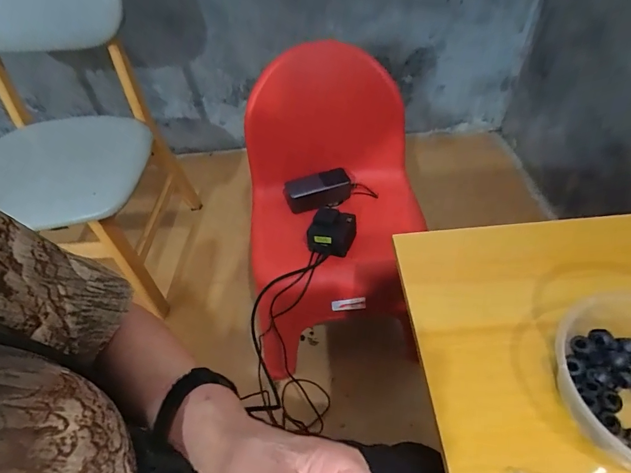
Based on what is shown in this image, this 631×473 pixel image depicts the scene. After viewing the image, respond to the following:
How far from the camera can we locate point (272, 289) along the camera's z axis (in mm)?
666

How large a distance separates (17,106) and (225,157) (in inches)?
24.39

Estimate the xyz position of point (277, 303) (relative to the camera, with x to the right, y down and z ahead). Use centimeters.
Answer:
(-6.8, 12.1, 68.1)

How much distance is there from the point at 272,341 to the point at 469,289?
416 millimetres

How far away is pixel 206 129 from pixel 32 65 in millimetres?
540

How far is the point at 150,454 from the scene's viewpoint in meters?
0.24

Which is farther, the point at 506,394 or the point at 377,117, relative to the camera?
the point at 377,117

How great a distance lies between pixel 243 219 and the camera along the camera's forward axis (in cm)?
121.9

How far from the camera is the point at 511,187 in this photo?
125.4 centimetres

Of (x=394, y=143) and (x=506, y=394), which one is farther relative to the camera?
(x=394, y=143)

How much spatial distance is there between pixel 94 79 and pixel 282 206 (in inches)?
31.38

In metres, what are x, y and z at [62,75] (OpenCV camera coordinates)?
(-0.774, -0.492, 1.162)

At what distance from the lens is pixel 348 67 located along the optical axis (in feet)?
2.17

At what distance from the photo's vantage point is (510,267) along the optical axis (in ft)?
1.36

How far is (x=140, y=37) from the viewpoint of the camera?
116.5cm

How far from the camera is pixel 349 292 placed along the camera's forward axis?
67.2 cm

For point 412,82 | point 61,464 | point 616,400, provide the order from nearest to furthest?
1. point 61,464
2. point 616,400
3. point 412,82

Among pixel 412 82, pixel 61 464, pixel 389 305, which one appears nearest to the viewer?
pixel 61 464

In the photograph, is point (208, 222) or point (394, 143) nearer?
point (394, 143)

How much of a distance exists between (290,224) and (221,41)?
2.373 ft

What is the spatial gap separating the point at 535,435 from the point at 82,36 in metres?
0.99

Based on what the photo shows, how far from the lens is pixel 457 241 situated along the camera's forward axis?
44.2 centimetres

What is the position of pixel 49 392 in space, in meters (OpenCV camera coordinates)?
(-0.129, 0.075, 0.184)
